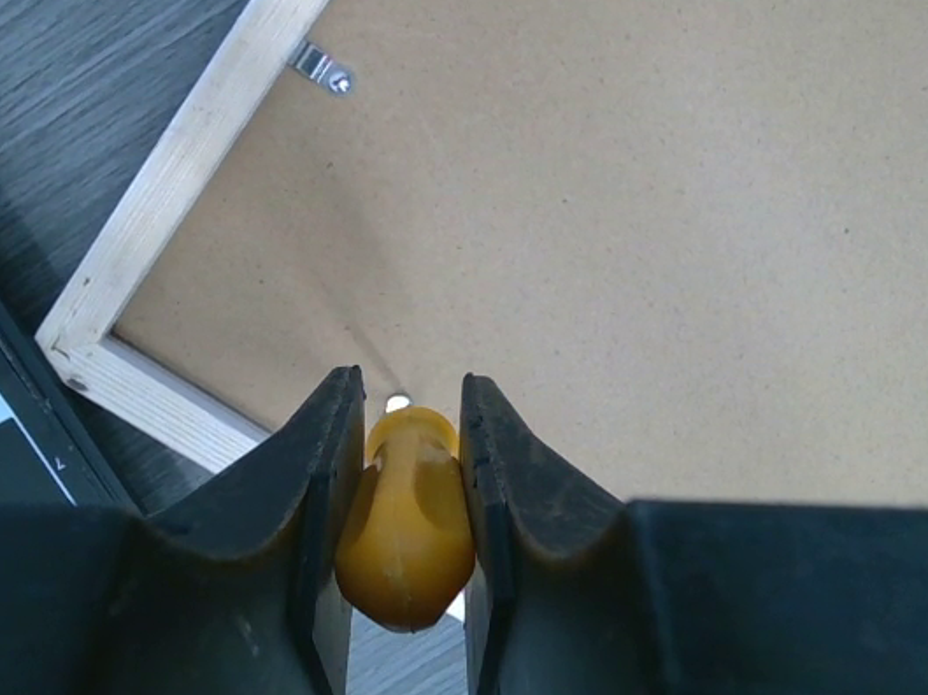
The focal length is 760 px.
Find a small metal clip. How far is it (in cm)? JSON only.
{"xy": [309, 60], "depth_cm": 20.7}
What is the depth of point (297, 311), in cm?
22.3
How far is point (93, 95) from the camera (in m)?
0.211
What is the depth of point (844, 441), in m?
0.242
